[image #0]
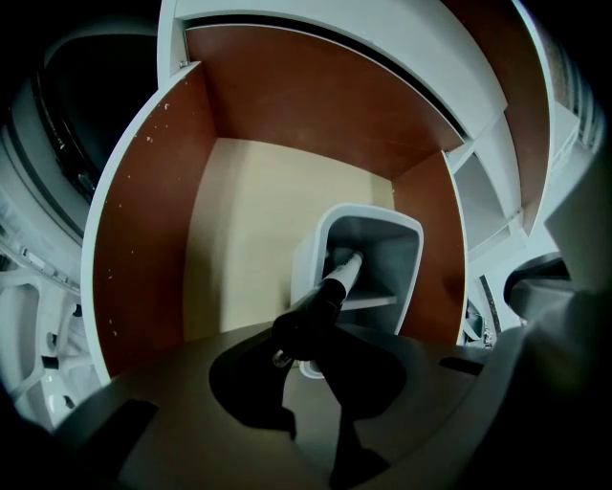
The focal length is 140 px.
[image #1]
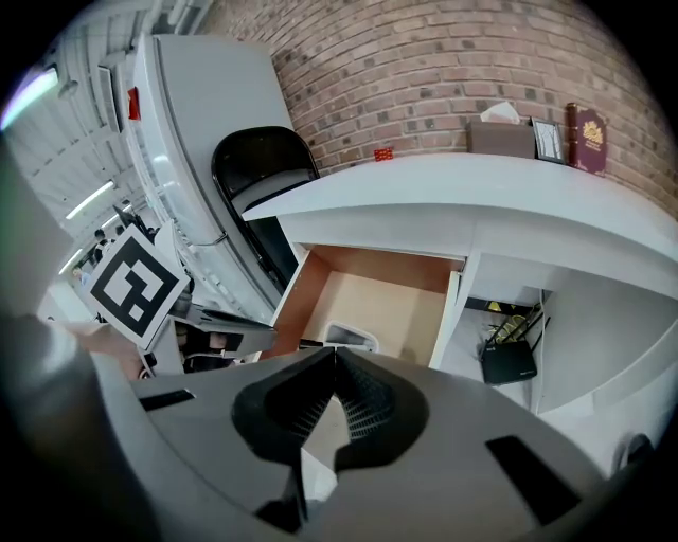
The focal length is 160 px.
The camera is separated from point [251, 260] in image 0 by 5.6 inches.
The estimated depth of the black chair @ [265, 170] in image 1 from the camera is 18.7 inches.
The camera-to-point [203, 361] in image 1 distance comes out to 4.8 inches.
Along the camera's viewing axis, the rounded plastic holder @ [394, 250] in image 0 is 4.7 inches out.
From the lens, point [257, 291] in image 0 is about 5.5 inches away.
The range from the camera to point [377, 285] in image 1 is 13.5 inches.
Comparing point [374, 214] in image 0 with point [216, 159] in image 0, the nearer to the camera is point [374, 214] in image 0.
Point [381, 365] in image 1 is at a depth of 3.0 inches.
